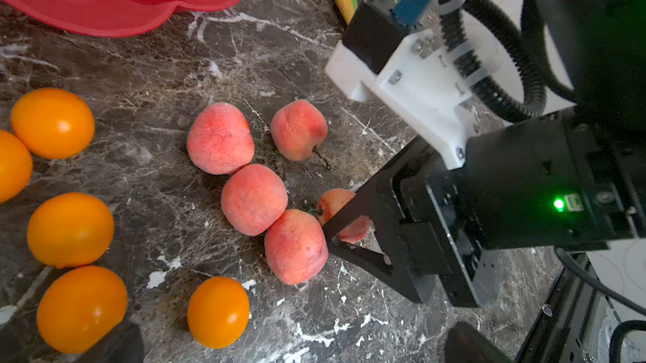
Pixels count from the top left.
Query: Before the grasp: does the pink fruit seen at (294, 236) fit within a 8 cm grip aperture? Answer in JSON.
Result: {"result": true}
